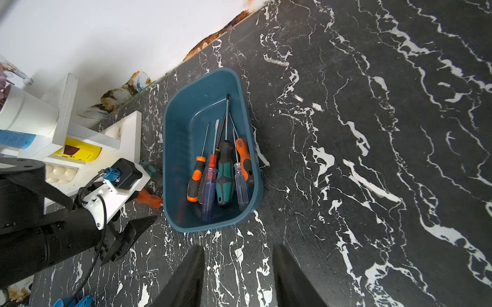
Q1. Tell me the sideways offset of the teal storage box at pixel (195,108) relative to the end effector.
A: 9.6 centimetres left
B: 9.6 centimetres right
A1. A

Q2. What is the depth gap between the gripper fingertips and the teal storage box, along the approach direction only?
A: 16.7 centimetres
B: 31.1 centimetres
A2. B

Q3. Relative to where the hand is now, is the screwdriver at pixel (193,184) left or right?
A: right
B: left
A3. B

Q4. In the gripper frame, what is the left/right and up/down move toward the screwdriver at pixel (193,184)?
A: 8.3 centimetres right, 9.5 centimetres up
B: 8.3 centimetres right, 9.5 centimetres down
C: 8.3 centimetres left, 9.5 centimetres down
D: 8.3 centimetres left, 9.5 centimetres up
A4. C

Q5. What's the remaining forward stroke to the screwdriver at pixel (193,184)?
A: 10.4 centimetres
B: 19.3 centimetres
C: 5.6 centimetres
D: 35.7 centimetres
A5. B

